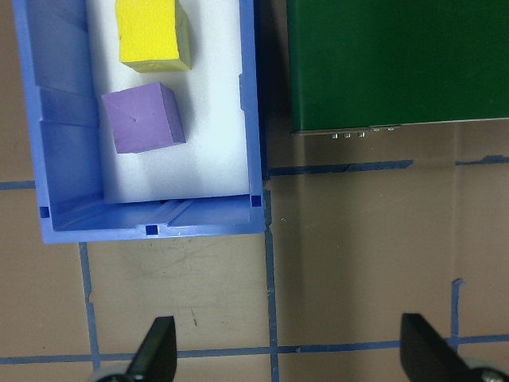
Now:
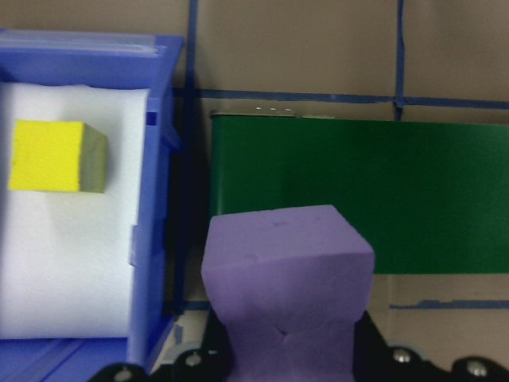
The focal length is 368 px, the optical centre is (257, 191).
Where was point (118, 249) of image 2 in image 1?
[209, 120]
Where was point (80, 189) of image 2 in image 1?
[179, 58]
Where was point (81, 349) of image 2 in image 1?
[192, 206]
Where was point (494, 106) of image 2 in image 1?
out of view
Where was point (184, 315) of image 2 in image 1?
[269, 180]
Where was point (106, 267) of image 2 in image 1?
[200, 136]
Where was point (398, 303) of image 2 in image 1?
[464, 159]
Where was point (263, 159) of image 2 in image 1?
[340, 17]
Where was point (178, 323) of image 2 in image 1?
[266, 187]
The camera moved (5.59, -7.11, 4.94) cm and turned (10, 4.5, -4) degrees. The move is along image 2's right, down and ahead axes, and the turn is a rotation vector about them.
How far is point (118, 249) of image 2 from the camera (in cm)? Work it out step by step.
Same point in image 1: (209, 120)
Lens distortion: small
With the camera's turn undone = (209, 120) rotated by (-10, -4.5, 4) degrees = (183, 180)
Disparity in y = 180 - 249 = -69 px
Pixels from centre = 180 - 191 = -11 px
Depth = (focal length · move down - pixels from centre · move ahead) / disparity = (368 · (-7.11) - (-11) · 4.94) / (-69) = (-2616.48 - (-54.34)) / (-69) = -2562.14 / (-69) = 37.1 cm
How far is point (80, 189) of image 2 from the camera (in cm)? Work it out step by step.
Same point in image 1: (179, 58)
Lens distortion: small
With the camera's turn undone = (179, 58) rotated by (-10, -4.5, 4) degrees = (160, 119)
Disparity in x = 160 - 80 = 80 px
Pixels from centre = 160 - 257 = -97 px
Depth = (focal length · move right - pixels from centre · move ahead) / disparity = (368 · 5.59 - (-97) · 4.94) / 80 = (2057.12 - (-479.18)) / 80 = 2536.3 / 80 = 31.7 cm
